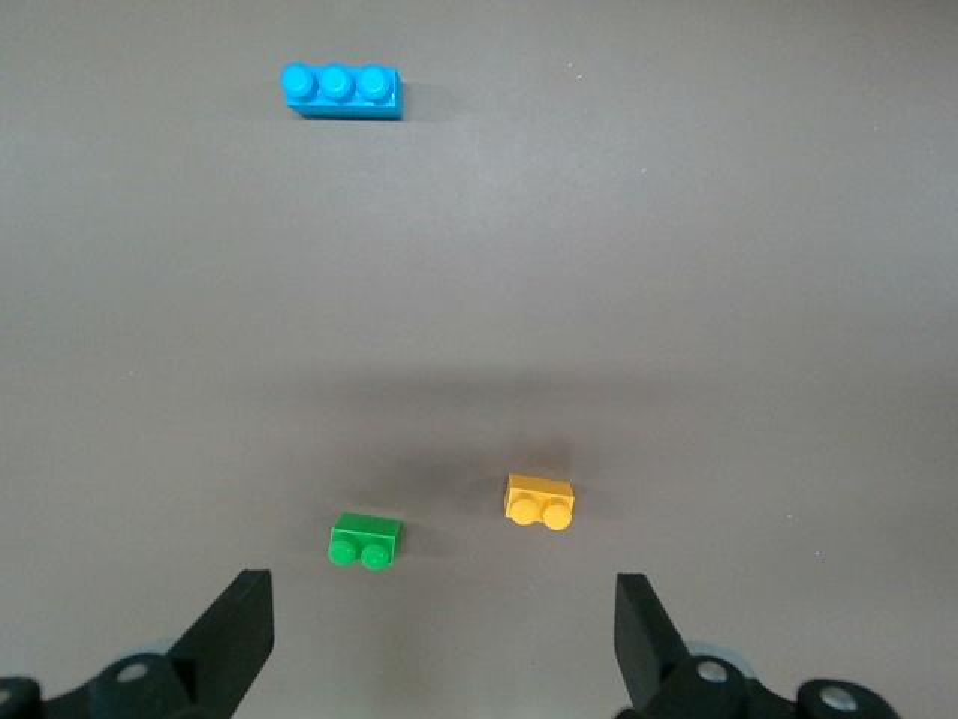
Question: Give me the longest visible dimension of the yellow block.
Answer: In real life, the yellow block is about 2.6 in long.

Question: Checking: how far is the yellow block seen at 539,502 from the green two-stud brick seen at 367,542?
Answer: The distance separating the yellow block and the green two-stud brick seen at 367,542 is roughly 6.7 in.

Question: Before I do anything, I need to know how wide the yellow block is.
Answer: The yellow block is roughly 1.8 in across.

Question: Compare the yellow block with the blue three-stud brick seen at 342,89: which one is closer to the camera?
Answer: From the camera's viewpoint, the closer of the yellow block and the blue three-stud brick seen at 342,89 is the blue three-stud brick.

